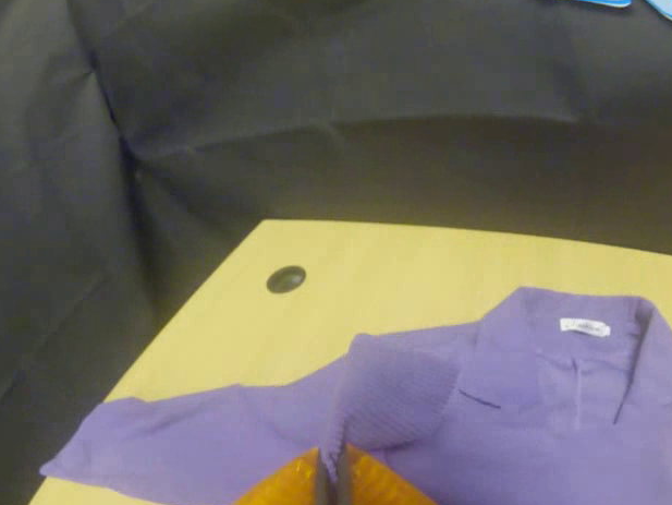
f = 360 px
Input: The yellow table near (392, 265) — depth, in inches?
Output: 17.9 in
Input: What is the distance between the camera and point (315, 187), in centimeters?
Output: 56.1 cm
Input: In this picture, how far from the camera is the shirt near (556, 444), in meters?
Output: 0.190 m
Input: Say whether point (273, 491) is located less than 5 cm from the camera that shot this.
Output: no
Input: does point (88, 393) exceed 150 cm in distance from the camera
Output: no
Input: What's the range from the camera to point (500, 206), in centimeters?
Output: 43.3 cm
